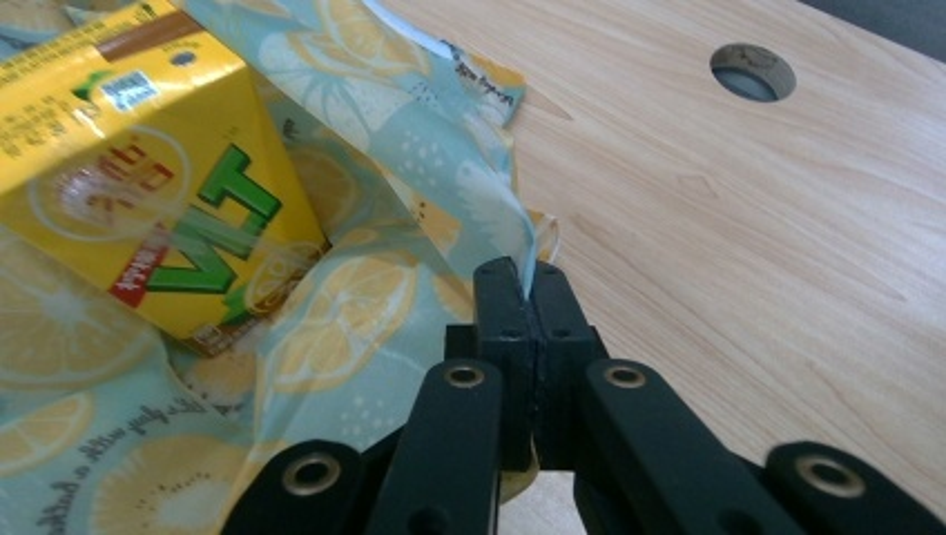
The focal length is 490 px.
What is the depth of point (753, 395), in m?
0.196
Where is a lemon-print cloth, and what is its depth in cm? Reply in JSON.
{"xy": [146, 429], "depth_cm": 15.6}
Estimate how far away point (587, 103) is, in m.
0.267
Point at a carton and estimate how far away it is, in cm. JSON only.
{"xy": [152, 195], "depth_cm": 12.6}
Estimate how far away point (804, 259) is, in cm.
22.7
